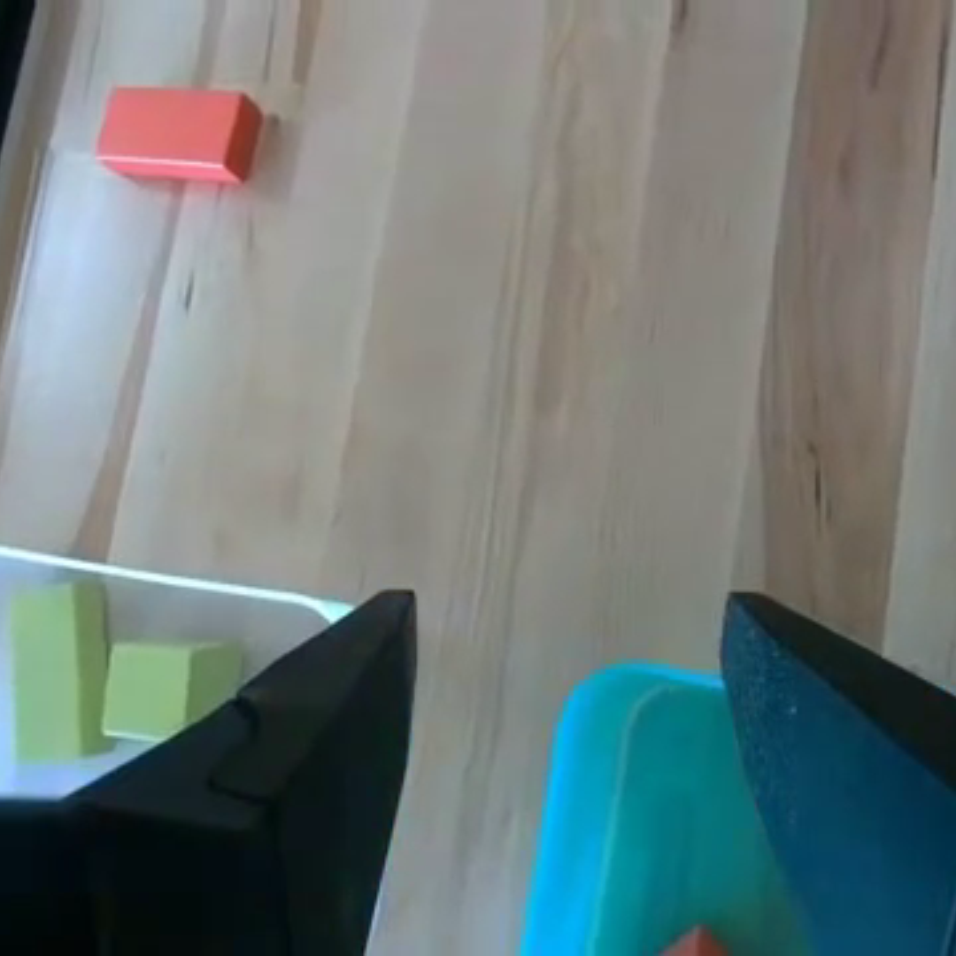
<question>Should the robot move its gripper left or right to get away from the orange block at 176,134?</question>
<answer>Right.</answer>
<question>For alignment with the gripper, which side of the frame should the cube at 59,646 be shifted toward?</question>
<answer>Right.</answer>
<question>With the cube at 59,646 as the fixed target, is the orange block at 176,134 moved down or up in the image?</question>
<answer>Down.</answer>
